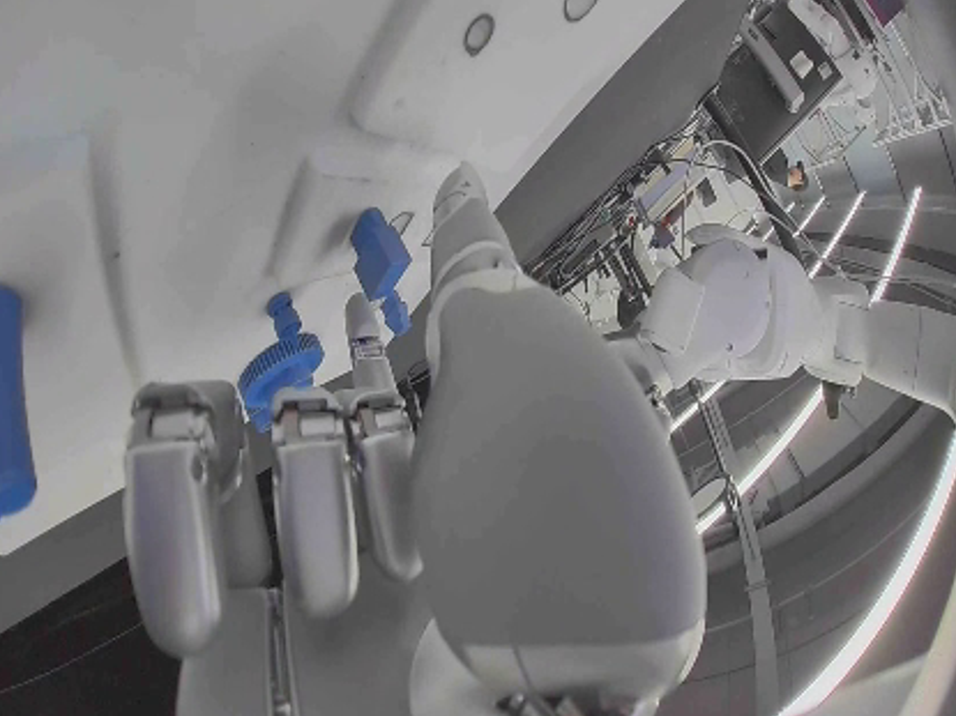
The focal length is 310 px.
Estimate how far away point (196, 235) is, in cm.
7.9
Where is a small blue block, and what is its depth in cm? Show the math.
Location: (383, 256)
Opposite edges: (360, 220), (393, 286)
Apparent size = √((393 − 360)² + (286 − 220)²) = 74 px
True size ≈ 2.8 cm
Distance from the camera = focal length × true size / apparent size = 310 × 2.8 / 74 = 11.7 cm
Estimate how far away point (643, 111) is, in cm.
25.2
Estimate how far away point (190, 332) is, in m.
0.108
